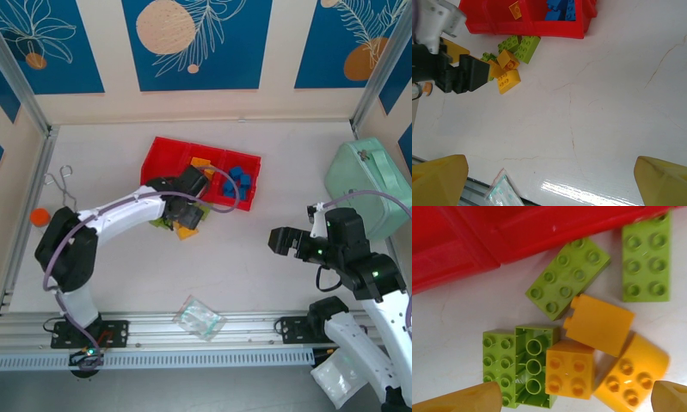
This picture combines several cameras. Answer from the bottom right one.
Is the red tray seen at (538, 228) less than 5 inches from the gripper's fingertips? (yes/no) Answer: Yes.
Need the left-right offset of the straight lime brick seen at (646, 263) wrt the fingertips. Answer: Right by 1.9 inches.
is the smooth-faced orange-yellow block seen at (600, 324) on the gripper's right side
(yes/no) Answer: Yes.
